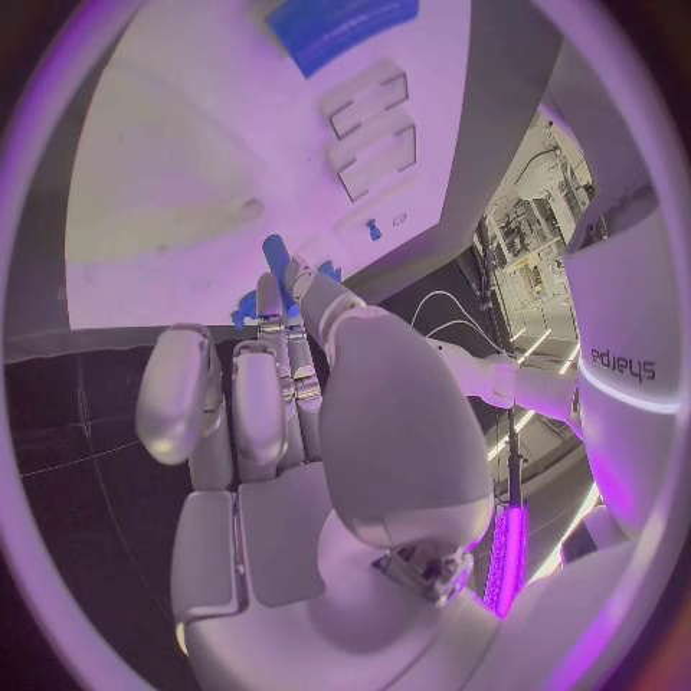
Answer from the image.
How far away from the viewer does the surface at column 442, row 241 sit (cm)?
About 41.4cm
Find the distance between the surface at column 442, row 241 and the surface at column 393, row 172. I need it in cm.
About 35.6cm
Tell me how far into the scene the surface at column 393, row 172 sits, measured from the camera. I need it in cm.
About 13.8cm
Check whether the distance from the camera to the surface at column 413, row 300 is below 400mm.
No
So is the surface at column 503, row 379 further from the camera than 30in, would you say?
No
